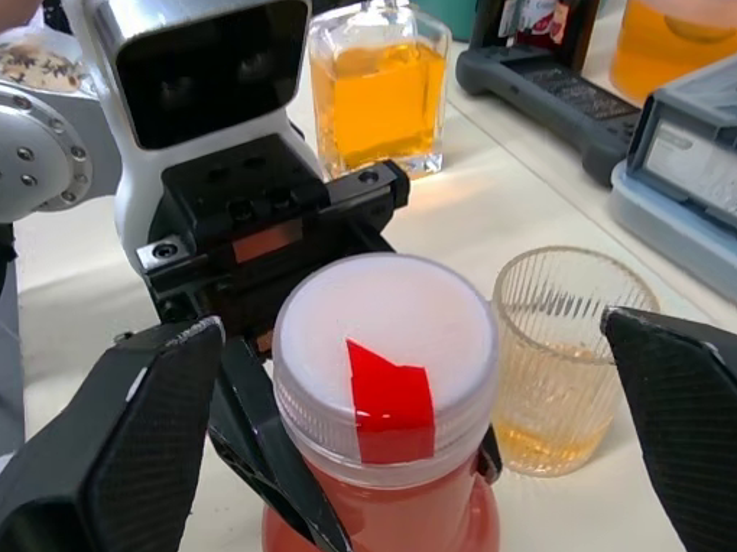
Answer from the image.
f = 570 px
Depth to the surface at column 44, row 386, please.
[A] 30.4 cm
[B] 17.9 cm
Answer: [A] 30.4 cm
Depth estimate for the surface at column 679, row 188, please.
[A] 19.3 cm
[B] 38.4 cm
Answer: [B] 38.4 cm
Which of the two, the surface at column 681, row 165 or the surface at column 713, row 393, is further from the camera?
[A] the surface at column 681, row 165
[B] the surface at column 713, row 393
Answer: [A] the surface at column 681, row 165
